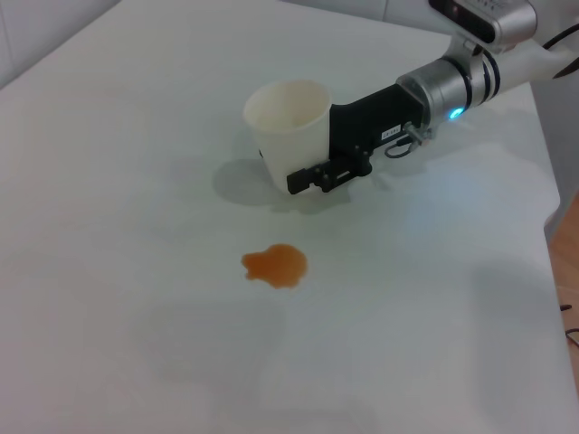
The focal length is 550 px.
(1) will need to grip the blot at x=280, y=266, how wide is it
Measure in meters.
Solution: 0.051
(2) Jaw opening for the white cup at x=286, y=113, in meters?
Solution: 0.066
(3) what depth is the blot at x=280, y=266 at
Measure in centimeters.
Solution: 44.9
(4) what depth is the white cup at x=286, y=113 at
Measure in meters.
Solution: 0.479
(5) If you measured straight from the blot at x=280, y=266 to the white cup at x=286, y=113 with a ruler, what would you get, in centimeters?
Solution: 13.4
